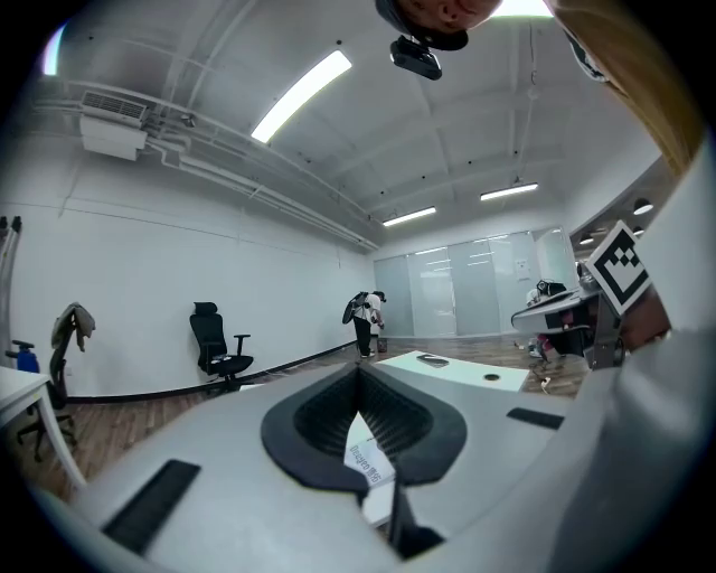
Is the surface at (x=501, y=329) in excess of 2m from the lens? yes
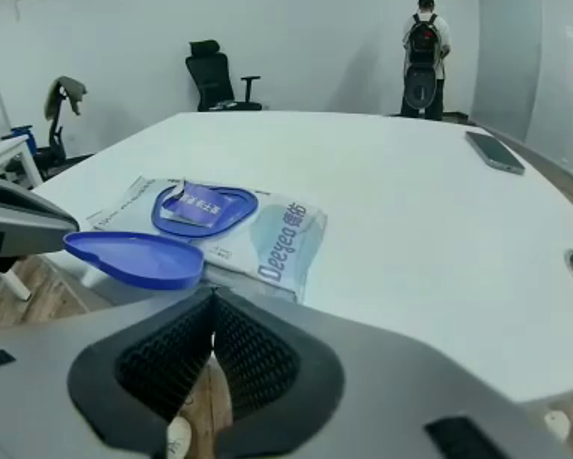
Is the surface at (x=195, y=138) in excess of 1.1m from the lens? no
